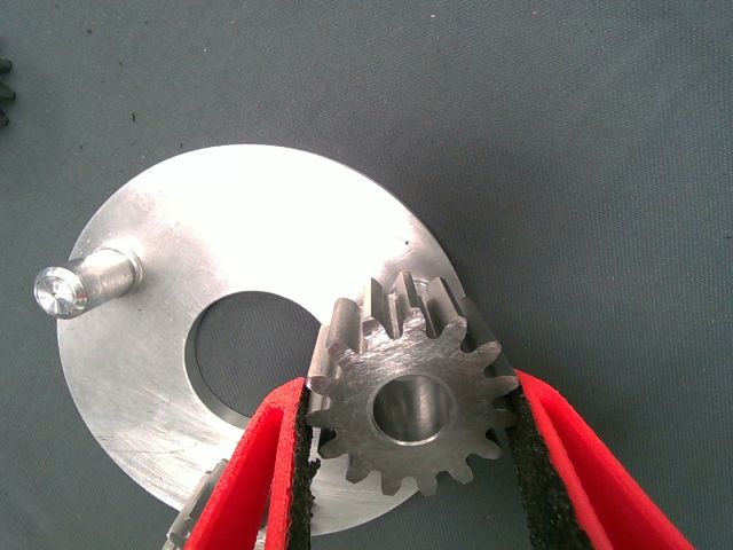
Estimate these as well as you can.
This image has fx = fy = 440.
Operator: depth from camera for the surface at (165, 209)
In cm, please.
Robot: 13.1 centimetres.
Operator: Estimate how far the planetary gear at (412, 395) lies from the surface at (315, 80) in the physical scene. In cm, please.
Robot: 9.1 centimetres.
Operator: Tell me how far into the scene the surface at (323, 67) sits, measured from the camera. In cm, please.
Robot: 12.4 centimetres.
Operator: Find the distance between the surface at (323, 496) and the camera. In cm, please.
Robot: 15.5 centimetres.
Operator: please estimate depth for the surface at (505, 250)
In cm, please.
Robot: 13.4 centimetres.
Operator: Could you tell me how far apart the surface at (704, 140) and the surface at (165, 209) really are? In cm, please.
Robot: 15.7 centimetres.
